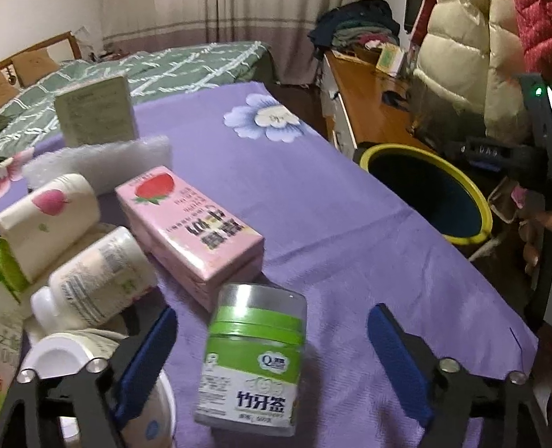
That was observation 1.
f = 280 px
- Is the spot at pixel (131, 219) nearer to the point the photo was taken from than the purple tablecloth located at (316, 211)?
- Yes
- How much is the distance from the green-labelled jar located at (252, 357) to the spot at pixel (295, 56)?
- 303.2 cm
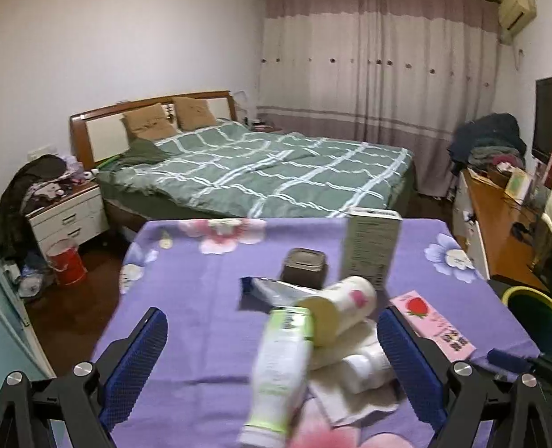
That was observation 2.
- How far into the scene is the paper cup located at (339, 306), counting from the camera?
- 25.3 cm
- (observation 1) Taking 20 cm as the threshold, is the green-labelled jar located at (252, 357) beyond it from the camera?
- No
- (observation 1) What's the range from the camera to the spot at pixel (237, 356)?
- 10.4 cm
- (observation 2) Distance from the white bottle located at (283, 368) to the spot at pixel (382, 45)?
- 332.0 cm
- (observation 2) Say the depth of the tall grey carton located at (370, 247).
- 35.2 cm
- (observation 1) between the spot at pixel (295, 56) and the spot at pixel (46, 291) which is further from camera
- The spot at pixel (295, 56)
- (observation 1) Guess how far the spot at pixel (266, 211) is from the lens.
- 23.9 cm
